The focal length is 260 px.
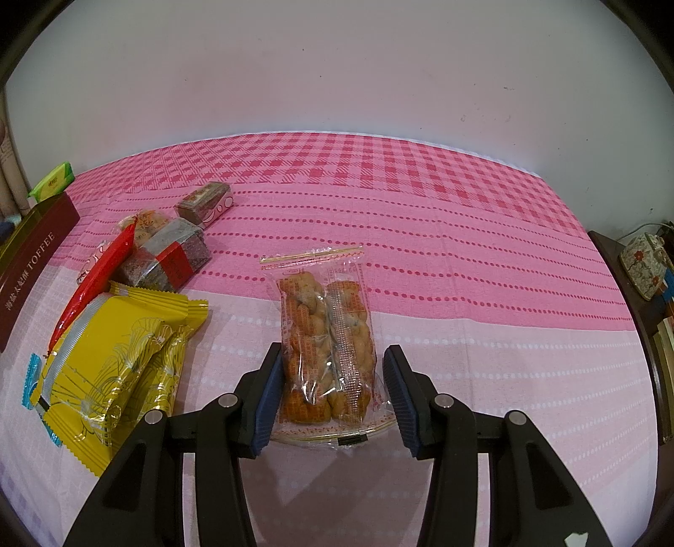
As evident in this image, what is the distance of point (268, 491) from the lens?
0.273 ft

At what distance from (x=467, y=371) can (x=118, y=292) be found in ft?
0.65

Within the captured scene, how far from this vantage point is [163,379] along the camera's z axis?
9.5 cm

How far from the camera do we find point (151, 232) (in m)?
0.16

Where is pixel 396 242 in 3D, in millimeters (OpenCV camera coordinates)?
(43, -30, 179)

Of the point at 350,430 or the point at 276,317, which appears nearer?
the point at 350,430

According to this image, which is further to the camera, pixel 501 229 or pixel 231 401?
pixel 501 229

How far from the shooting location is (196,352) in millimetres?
123

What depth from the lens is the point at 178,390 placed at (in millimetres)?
109

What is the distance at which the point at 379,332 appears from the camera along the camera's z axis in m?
0.14

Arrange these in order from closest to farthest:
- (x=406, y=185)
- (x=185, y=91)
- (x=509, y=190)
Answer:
(x=406, y=185), (x=509, y=190), (x=185, y=91)

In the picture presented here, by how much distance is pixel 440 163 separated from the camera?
11.02 inches

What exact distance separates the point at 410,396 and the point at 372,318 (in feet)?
0.22

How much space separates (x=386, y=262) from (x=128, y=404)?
6.57 inches

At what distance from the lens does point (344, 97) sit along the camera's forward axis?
0.961 feet

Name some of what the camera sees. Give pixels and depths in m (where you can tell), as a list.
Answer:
- red band (168, 257)
- red pack (95, 278)
- small brown box (204, 203): 0.180 m

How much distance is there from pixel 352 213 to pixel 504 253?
5.07 inches

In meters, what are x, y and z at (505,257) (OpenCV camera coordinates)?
(0.135, -0.022, 0.175)
